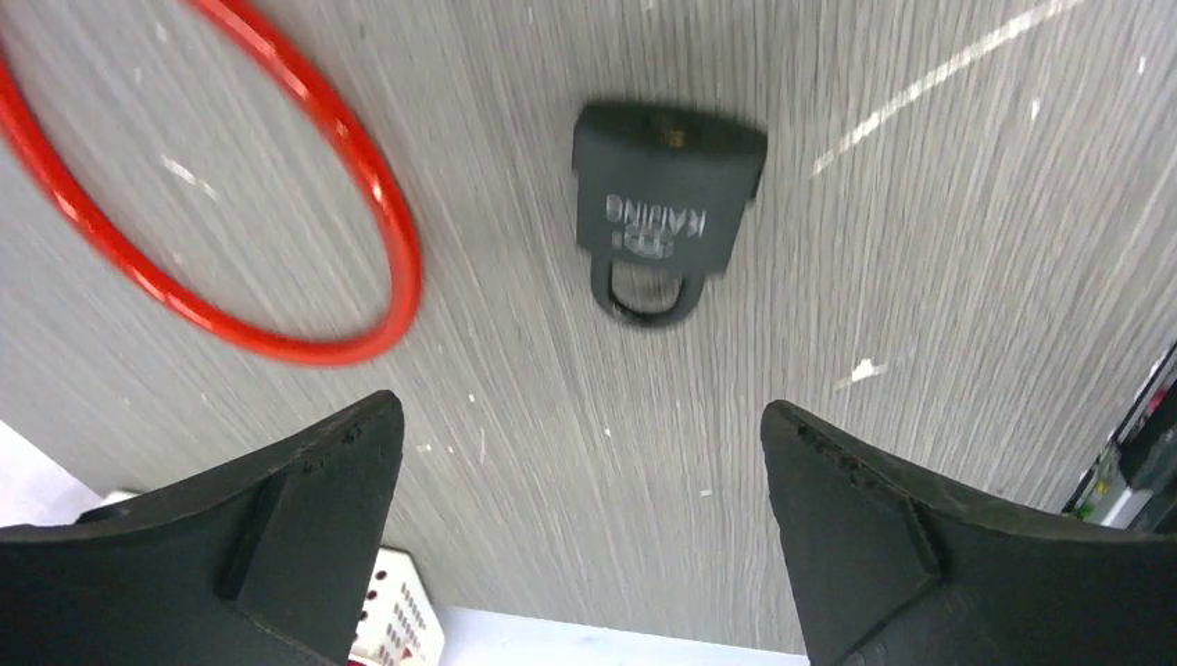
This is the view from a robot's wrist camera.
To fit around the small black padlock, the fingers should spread 5.1 centimeters.
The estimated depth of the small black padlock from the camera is 17.2 centimeters.
